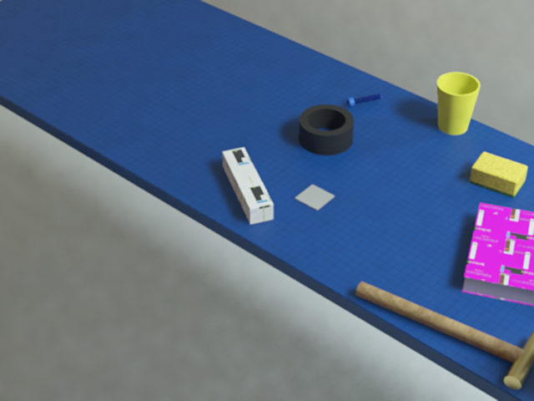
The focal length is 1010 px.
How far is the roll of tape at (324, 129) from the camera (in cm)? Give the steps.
Actual size ≈ 10.5 cm
Endpoints: (299, 129), (353, 129)
Apparent size = 353 - 299 = 54 px
Depth = focal length · actual size / apparent size = 1010 · 10.5 / 54 = 196.4 cm
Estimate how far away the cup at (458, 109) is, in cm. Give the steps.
Actual size ≈ 12.1 cm
Endpoints: (458, 73), (458, 134)
Apparent size = 134 - 73 = 61 px
Depth = focal length · actual size / apparent size = 1010 · 12.1 / 61 = 200.3 cm
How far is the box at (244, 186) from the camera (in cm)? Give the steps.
Actual size ≈ 5.1 cm
Endpoints: (235, 191), (260, 179)
Apparent size = √((260 - 235)² + (191 - 179)²) = 28 px
Depth = focal length · actual size / apparent size = 1010 · 5.1 / 28 = 184.0 cm
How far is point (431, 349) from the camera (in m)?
1.581
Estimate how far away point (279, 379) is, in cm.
270.4
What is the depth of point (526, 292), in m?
1.640
